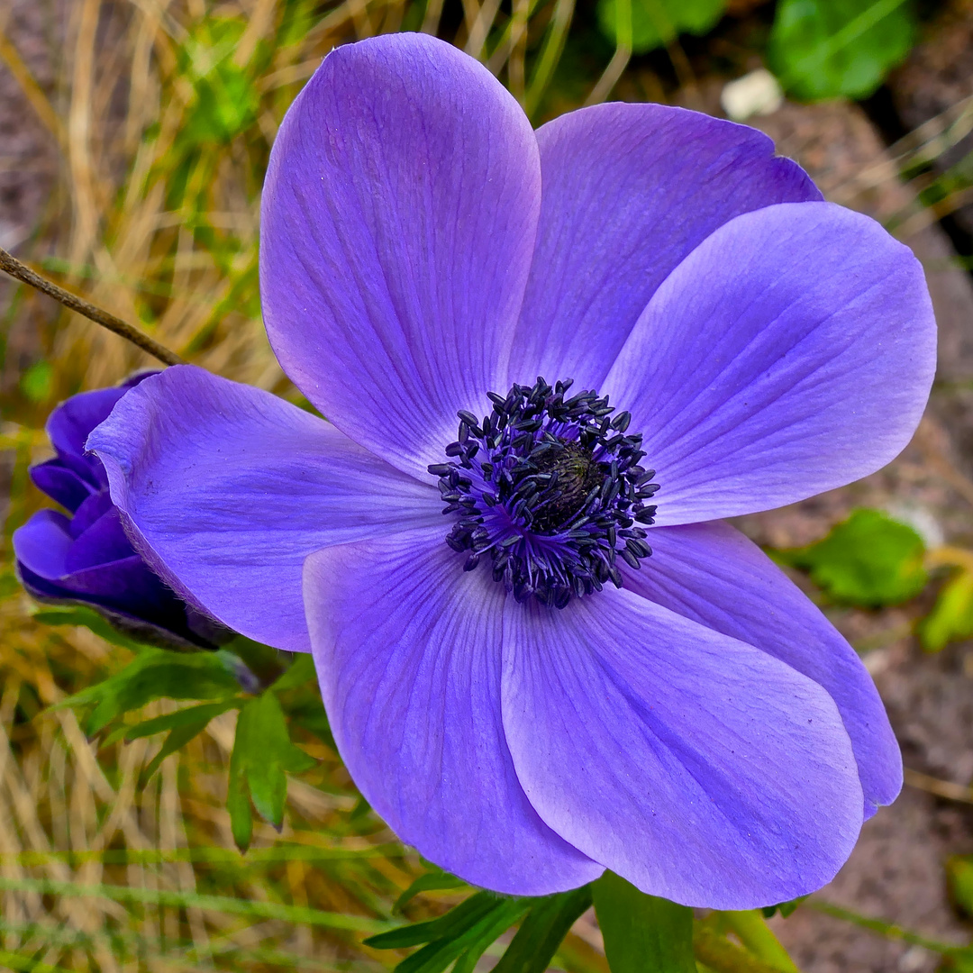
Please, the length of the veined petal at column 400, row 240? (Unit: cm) 3.4
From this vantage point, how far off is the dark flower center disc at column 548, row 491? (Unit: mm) 127
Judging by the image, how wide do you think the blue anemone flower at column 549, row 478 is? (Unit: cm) 7.7
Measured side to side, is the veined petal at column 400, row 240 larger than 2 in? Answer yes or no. no
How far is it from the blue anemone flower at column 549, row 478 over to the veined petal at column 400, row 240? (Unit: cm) 2.3
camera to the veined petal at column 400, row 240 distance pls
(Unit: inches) 4.8
